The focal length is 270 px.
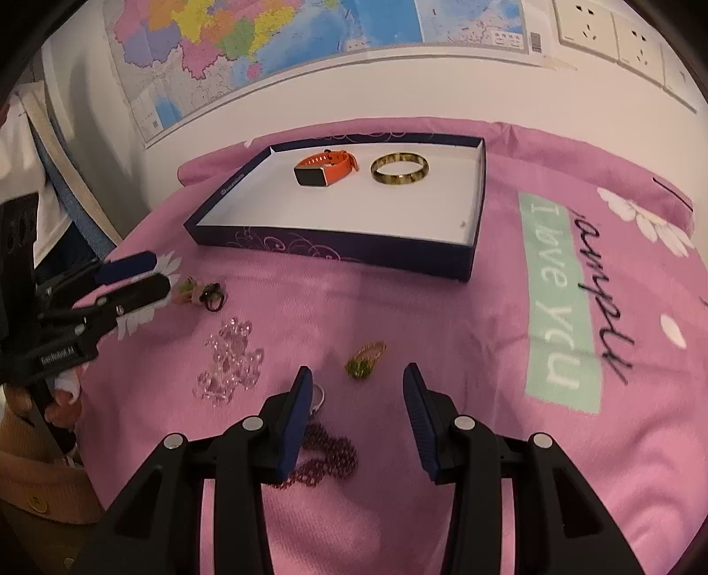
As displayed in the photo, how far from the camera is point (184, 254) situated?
0.275 meters

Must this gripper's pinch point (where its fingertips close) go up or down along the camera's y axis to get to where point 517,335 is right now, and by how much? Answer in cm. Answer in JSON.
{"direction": "up", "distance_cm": 2.0}

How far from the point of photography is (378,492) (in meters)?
0.102

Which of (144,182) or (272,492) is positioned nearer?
(272,492)

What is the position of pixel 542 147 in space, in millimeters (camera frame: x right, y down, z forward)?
(236, -200, 239)

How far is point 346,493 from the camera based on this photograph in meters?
0.104

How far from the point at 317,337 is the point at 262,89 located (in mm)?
441

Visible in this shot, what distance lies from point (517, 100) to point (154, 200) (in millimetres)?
1039

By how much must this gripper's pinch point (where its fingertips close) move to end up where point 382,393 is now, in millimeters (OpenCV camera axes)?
(13, 8, 5)

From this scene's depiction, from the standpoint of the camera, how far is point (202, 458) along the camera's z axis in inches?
2.49

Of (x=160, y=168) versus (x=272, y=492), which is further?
(x=160, y=168)

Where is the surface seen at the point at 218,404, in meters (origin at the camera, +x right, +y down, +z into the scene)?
(-0.086, 0.061, 0.147)

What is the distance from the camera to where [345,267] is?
0.197m

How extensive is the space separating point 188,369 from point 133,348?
0.096 metres

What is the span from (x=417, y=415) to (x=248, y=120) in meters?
0.537

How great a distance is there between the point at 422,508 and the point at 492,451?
5.9cm

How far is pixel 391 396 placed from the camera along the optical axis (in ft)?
0.433

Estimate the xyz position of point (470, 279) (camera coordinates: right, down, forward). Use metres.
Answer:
(0.076, -0.017, 0.167)

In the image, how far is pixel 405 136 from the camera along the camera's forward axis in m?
0.265

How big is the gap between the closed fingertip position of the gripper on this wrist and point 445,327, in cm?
6.0

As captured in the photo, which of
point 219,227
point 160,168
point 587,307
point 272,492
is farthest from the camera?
point 160,168

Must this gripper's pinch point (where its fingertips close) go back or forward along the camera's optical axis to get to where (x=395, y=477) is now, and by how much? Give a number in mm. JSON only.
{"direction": "back", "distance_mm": 24}

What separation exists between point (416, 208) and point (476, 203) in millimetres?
54

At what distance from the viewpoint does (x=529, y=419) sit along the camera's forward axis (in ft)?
0.343

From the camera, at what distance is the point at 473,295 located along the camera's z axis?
16.0 centimetres

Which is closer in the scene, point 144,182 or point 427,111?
point 427,111

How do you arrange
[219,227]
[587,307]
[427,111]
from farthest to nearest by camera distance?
[427,111] → [219,227] → [587,307]
